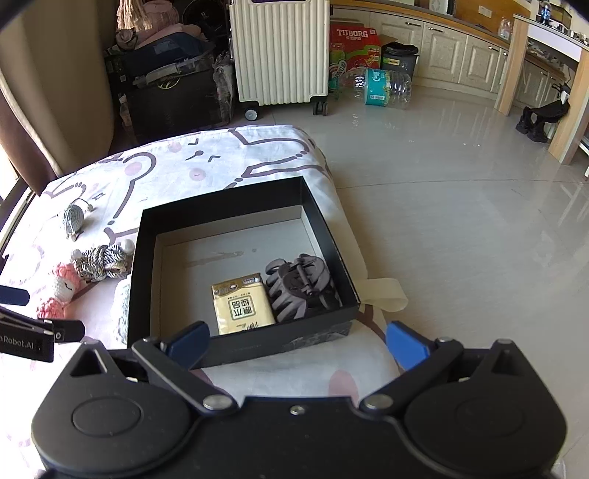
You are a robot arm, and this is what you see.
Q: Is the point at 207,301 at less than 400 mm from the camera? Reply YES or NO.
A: YES
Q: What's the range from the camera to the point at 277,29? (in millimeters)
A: 695
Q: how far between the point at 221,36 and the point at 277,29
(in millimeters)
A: 516
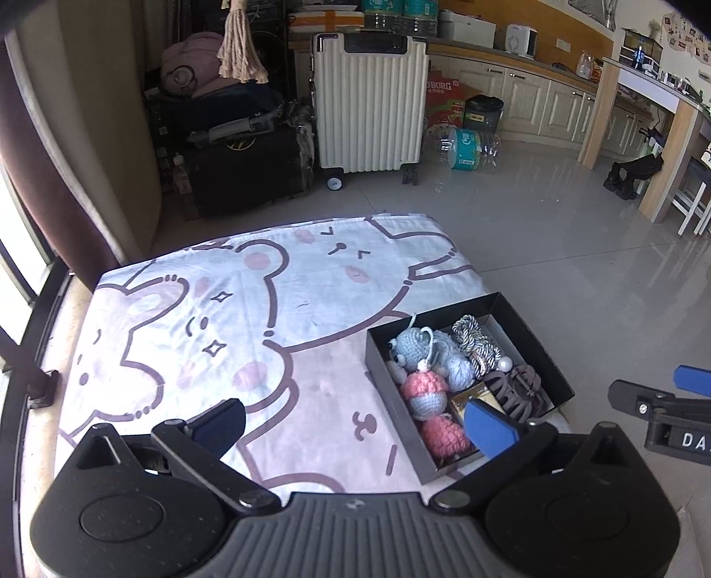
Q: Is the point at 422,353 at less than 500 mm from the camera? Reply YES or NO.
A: YES
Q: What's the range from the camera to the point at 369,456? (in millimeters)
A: 347
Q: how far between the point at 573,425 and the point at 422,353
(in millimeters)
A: 433
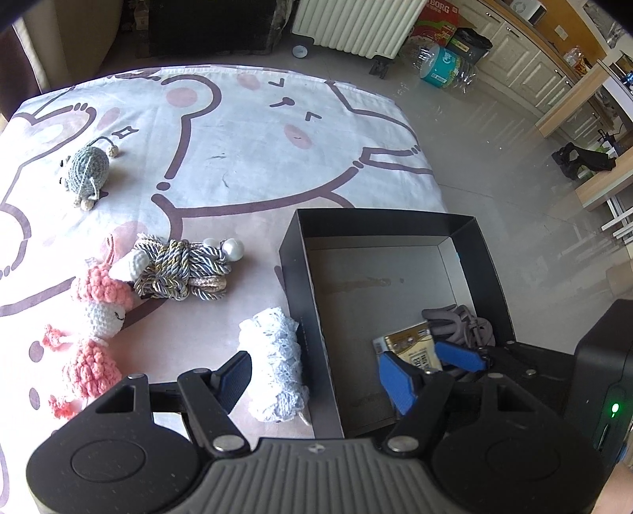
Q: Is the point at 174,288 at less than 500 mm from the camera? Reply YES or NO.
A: YES
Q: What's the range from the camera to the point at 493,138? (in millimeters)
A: 881
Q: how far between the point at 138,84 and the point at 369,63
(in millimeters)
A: 843
